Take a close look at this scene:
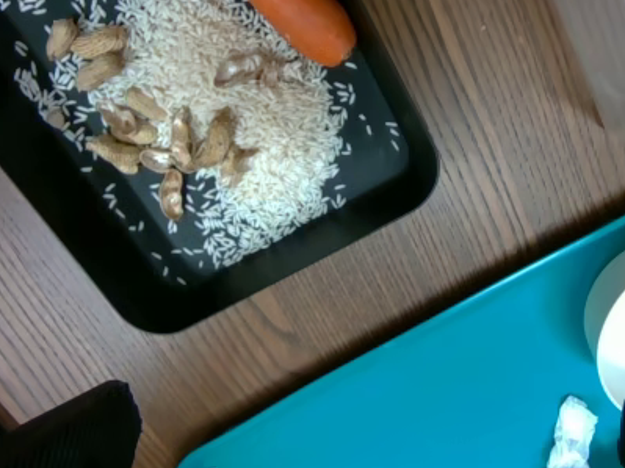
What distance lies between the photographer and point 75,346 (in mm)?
340

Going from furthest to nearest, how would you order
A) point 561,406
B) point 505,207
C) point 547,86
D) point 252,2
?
point 561,406 > point 505,207 > point 547,86 > point 252,2

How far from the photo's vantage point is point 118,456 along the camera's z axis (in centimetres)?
9.5

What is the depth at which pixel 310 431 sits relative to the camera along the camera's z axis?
1.145 ft

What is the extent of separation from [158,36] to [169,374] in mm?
206

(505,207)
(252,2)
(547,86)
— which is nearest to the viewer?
(252,2)

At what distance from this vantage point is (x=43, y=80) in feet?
0.93

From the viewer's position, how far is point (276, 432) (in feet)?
1.15

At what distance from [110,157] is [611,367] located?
31.4 centimetres

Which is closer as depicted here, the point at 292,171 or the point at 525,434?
the point at 292,171

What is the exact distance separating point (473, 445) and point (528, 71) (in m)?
0.25

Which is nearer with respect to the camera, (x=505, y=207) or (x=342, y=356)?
(x=505, y=207)

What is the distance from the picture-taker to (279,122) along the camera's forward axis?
27.3 cm

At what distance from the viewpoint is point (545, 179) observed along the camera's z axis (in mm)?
283

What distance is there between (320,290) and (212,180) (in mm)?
91

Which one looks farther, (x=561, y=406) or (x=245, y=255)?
(x=561, y=406)

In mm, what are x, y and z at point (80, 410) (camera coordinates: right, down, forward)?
(-36, 28, 84)

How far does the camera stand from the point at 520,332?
31.4 centimetres

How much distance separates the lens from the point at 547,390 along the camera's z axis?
0.33 meters

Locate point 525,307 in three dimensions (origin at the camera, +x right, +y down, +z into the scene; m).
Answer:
(0.135, 0.047, 0.308)

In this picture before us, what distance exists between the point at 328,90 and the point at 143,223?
5.14 inches

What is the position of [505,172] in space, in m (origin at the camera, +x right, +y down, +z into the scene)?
(0.112, -0.035, 0.284)

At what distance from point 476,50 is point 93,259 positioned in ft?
0.76
